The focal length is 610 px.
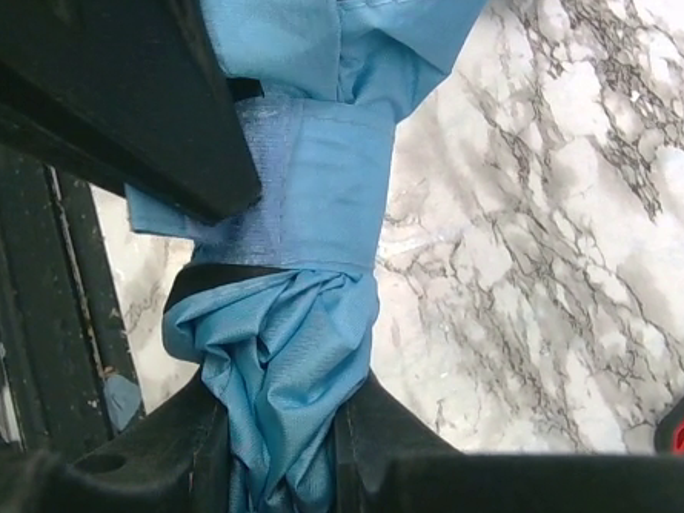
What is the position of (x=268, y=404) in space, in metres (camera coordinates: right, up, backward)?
(-0.012, -0.023, -0.094)

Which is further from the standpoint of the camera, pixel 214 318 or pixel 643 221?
pixel 643 221

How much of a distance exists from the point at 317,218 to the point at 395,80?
3.0cm

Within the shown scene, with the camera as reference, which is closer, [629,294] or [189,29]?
[189,29]

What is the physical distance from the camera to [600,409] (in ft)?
1.321

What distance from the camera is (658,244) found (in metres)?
0.420

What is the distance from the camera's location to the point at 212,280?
0.334ft

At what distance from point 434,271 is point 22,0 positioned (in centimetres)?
37.4

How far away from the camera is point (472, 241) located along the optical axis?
42.6 centimetres

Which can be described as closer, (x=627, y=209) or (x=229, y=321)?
(x=229, y=321)

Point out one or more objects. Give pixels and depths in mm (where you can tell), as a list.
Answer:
- bunched sky-blue fabric (286, 357): 97 mm
- fabric band (317, 180)

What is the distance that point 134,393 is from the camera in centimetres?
42.5

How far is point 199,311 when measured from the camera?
0.098m

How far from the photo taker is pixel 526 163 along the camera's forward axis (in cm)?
43.4

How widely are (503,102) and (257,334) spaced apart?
0.391 meters

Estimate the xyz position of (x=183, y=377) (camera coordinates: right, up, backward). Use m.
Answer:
(-0.111, -0.084, -0.416)

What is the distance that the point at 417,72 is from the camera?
113 mm

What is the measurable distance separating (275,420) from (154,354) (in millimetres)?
355
